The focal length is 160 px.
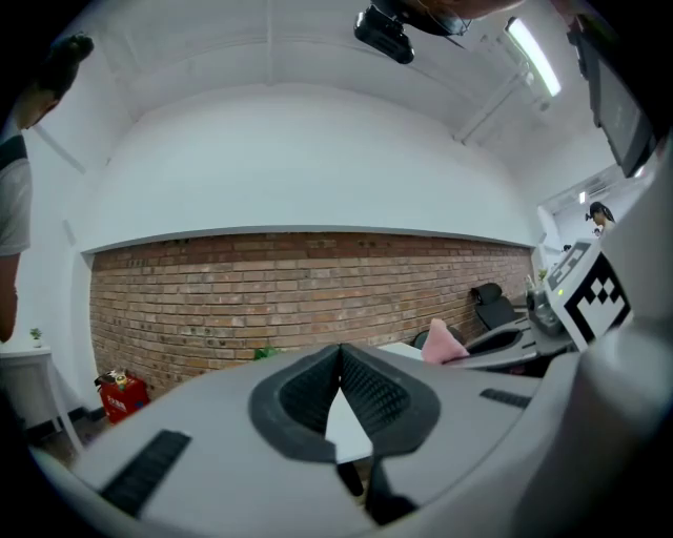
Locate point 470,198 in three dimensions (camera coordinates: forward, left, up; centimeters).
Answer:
(113.7, -124.2, 64.4)

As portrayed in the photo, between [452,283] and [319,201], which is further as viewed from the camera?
[452,283]

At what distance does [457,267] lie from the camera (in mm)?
1088

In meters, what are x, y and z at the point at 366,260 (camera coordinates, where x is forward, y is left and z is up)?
(0.933, -0.179, 0.044)

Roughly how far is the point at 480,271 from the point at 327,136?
167.7 cm

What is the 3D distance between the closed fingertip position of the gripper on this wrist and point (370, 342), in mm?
838

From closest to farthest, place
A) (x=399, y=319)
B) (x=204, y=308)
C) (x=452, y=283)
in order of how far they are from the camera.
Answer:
(x=204, y=308) < (x=399, y=319) < (x=452, y=283)

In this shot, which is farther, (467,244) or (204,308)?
(467,244)

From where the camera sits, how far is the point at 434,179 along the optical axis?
41.28 inches

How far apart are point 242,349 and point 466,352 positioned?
0.907 metres

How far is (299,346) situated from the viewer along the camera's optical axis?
759mm

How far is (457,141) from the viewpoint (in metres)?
1.376

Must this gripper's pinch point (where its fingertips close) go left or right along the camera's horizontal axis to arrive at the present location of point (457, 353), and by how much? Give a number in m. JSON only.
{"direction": "right", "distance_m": 0.120}

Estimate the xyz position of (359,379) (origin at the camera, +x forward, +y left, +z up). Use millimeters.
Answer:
(86, -14, -71)

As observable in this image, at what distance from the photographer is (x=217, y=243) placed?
0.772 meters

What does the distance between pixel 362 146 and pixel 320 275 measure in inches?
36.91

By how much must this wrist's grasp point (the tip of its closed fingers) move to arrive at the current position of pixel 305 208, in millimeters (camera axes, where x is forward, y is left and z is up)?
(654, 165, 351)

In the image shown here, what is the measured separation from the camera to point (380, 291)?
2.988 feet

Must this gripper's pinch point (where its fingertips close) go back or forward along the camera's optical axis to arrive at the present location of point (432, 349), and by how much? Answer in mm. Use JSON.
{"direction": "forward", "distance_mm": 43}

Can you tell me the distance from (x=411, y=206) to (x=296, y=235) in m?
0.744

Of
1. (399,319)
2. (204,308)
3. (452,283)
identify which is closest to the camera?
(204,308)

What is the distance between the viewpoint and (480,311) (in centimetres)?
87.0

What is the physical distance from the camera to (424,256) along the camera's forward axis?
3.379 feet

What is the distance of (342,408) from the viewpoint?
1.156 ft

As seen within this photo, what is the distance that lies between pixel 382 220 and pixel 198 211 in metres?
0.996

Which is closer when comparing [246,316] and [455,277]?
[246,316]

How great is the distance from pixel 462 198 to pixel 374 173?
866 millimetres
